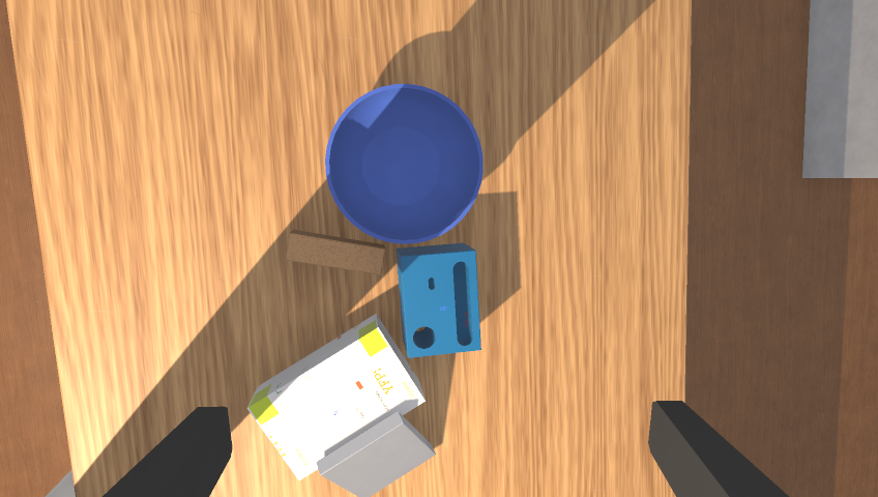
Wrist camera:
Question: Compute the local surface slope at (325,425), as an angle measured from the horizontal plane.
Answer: 0 degrees

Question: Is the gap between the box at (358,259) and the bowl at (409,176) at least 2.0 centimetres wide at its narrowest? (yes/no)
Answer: no

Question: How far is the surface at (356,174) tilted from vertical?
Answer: 49 degrees

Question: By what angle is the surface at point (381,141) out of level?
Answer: 6 degrees

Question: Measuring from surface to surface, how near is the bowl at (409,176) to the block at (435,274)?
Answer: 0.9 centimetres

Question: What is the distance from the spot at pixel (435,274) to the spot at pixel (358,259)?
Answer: 6.3 centimetres

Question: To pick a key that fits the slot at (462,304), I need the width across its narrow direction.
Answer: 1.3 centimetres

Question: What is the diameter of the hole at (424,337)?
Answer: 1.8 centimetres

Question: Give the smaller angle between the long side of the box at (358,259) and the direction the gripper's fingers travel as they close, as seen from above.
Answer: 11 degrees

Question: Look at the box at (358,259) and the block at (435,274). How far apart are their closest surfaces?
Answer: 1.1 centimetres

